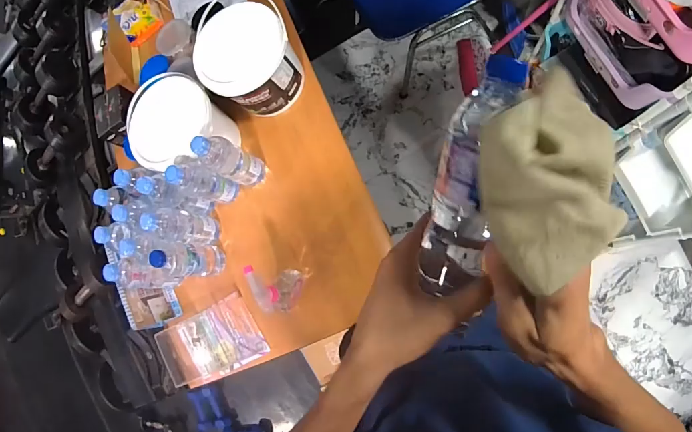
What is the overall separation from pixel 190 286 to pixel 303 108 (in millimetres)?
495

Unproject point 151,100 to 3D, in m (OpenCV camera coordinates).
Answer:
(-0.419, -0.231, 0.780)

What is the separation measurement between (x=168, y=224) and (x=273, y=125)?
33.0 cm

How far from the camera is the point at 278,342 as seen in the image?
881 millimetres

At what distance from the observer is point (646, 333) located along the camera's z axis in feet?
4.63

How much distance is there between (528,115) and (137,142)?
0.79m

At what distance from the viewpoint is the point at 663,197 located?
105.8 cm

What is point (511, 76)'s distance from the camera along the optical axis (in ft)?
0.85

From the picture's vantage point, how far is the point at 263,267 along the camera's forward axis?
36.14 inches

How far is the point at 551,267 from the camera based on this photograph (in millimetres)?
217

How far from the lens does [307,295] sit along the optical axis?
2.831 ft

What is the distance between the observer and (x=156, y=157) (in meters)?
0.75

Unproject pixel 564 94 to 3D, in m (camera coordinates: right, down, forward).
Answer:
(0.128, -0.072, 0.211)

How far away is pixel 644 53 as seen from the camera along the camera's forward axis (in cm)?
73.7

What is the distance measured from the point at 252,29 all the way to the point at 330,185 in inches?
14.18

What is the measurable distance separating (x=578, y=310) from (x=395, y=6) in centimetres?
126.9

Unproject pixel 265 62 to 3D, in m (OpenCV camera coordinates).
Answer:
(-0.164, -0.292, 0.752)
